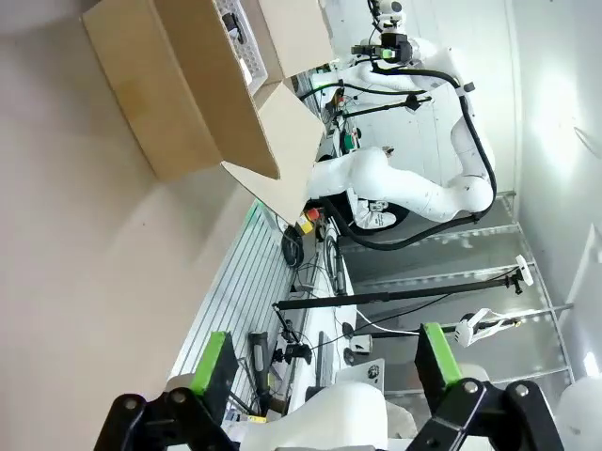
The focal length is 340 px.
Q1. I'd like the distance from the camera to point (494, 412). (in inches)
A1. It's about 3.3 in away.

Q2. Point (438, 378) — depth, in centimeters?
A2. Roughly 10.7 cm.

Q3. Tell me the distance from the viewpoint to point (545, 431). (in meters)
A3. Maybe 0.067 m.

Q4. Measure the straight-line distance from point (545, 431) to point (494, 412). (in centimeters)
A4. Somewhere around 2.0 cm.

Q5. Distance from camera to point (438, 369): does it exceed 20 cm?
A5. no

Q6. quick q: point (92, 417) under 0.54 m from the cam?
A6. yes

